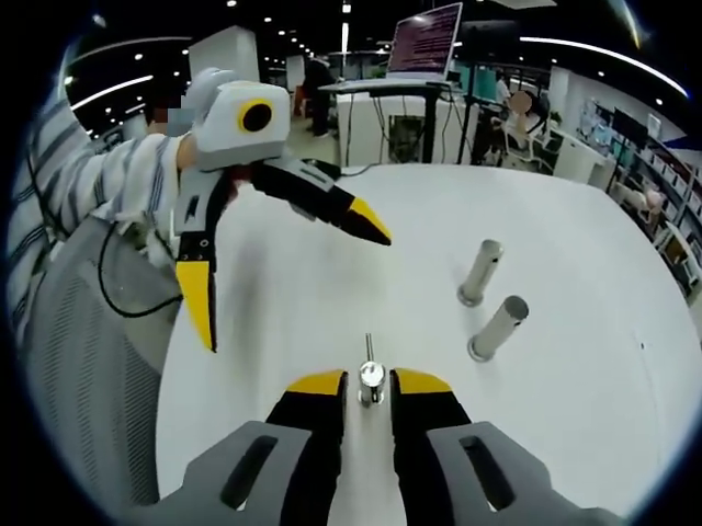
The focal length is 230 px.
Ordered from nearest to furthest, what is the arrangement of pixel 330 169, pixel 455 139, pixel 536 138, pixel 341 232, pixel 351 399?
1. pixel 351 399
2. pixel 341 232
3. pixel 330 169
4. pixel 455 139
5. pixel 536 138

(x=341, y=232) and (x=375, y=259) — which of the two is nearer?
(x=375, y=259)

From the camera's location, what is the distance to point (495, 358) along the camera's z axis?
0.163 meters

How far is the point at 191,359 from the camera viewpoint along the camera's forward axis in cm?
16.3

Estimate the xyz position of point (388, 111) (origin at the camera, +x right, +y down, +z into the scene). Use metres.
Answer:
(0.213, -1.255, 1.543)

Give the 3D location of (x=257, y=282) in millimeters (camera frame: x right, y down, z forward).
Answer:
(-111, 15, 229)

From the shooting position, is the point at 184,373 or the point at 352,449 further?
the point at 184,373

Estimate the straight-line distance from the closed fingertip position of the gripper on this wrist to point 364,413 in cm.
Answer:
4.5

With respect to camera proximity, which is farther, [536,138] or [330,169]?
[536,138]

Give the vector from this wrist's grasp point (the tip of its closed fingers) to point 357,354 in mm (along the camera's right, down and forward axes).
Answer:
(-8, 6, 50)

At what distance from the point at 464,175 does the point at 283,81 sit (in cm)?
535.3

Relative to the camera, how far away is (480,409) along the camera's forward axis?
135 millimetres

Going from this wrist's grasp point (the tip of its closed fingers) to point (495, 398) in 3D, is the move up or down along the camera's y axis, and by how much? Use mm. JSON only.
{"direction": "down", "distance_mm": 40}

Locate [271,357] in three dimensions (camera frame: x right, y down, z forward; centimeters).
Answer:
(-7.5, 7.4, 17.2)

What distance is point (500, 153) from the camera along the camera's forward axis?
71.14 inches

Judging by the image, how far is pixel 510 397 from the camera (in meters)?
0.137

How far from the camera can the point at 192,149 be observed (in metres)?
0.126

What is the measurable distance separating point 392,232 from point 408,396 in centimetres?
22.0

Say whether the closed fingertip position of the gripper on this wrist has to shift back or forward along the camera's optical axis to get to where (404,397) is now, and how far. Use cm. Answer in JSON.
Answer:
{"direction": "back", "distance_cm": 4.6}

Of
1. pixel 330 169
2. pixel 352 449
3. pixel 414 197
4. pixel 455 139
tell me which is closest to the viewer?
pixel 352 449

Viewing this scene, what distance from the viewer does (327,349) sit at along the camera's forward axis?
0.587 ft

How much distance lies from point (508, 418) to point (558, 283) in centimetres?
18.5

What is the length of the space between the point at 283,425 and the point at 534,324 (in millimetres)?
230

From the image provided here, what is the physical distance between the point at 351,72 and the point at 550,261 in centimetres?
478.2

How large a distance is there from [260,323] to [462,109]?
202.3 centimetres

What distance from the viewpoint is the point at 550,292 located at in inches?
8.07

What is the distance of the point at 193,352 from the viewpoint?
0.553 ft
